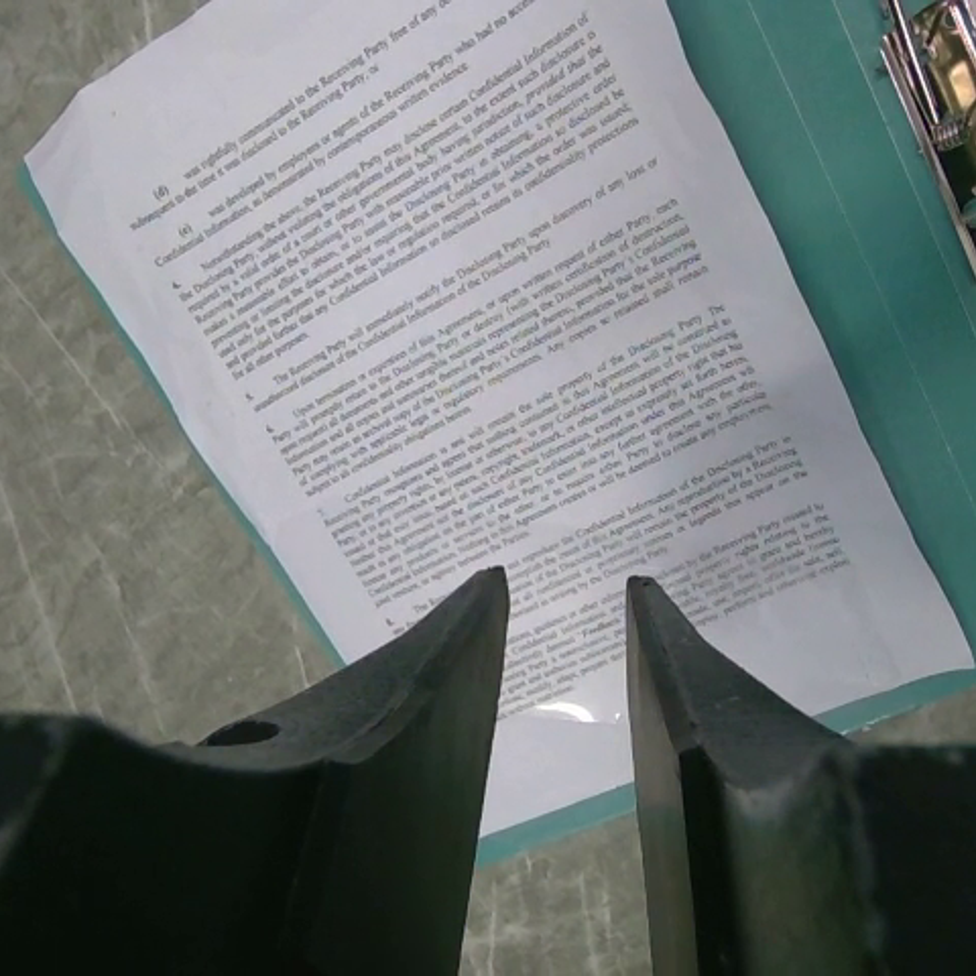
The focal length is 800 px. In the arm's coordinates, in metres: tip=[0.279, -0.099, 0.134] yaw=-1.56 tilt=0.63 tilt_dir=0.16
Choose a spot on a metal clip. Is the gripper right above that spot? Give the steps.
Metal clip: at (956, 72)
Spot straight below the gripper: (620, 456)
Offset right in the picture ~ 0.092 m
Offset up in the picture ~ 0.114 m
Picture right, in the arm's axes = (cos(yaw), sin(yaw)) = (cos(-1.56), sin(-1.56)) = (0.011, -1.000)
Picture up, in the arm's axes = (-sin(yaw), cos(yaw)) = (1.000, 0.011)
Move = offset right * picture right + offset up * picture up = 0.092 * (0.011, -1.000) + 0.114 * (1.000, 0.011) = (0.115, -0.091) m
Target = tip + move = (0.279, -0.099) + (0.115, -0.091) = (0.394, -0.190) m
Distance to move = sqrt(0.115**2 + (-0.091)**2) = 0.147 m
Lined up (within 0.02 m)? 0.147 >= 0.02, so no
